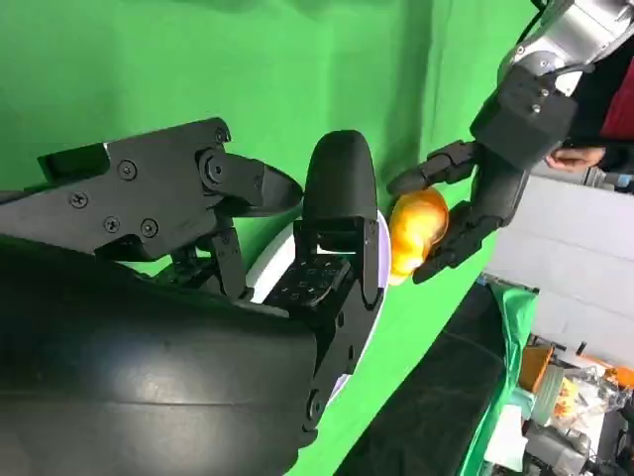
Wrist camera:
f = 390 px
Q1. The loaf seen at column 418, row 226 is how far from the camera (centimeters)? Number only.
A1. 31.6

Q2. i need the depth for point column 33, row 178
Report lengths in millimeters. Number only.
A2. 129

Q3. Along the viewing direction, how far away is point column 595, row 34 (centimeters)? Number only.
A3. 23.3

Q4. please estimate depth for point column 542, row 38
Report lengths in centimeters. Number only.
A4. 24.6

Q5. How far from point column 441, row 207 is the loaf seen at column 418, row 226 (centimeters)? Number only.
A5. 2.5

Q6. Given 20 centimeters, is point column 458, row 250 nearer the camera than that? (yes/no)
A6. no

